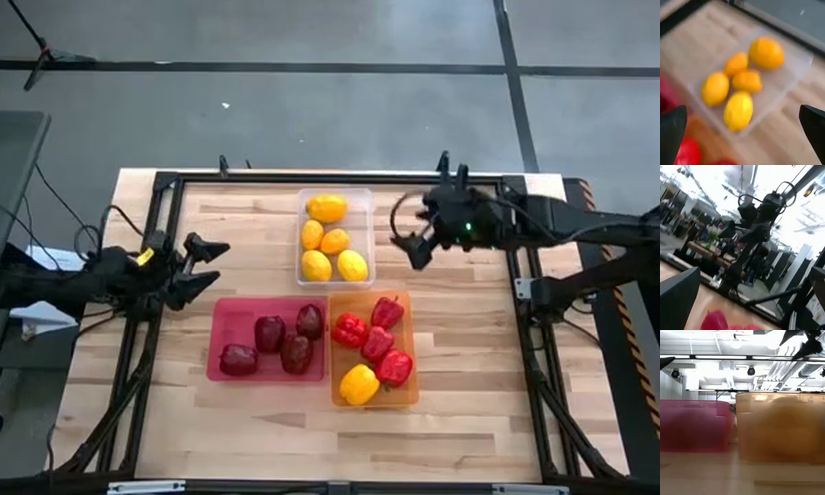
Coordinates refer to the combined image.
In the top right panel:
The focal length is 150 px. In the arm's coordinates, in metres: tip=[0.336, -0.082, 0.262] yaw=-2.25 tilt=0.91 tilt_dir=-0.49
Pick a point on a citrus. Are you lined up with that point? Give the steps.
Citrus: pixel (738, 110)
Going straight down, the gripper lands at: (765, 154)
Offset right in the picture ≈ -0.046 m
Offset up in the picture ≈ 0.081 m
Picture right, in the arm's axes = (cos(yaw), sin(yaw)) = (cos(-2.25), sin(-2.25)) = (-0.628, -0.778)
Picture up, in the arm's axes = (-sin(yaw), cos(yaw)) = (0.778, -0.628)
Move = offset right × picture right + offset up × picture up = -0.046 × (-0.628, -0.778) + 0.081 × (0.778, -0.628) = (0.092, -0.015) m
Goal = tip + move = (0.336, -0.082) + (0.092, -0.015) = (0.428, -0.097) m
Distance to move = √(0.092² + (-0.015)²) = 0.093 m
Lined up (within 0.02 m)? 0.093 ≥ 0.02, so no
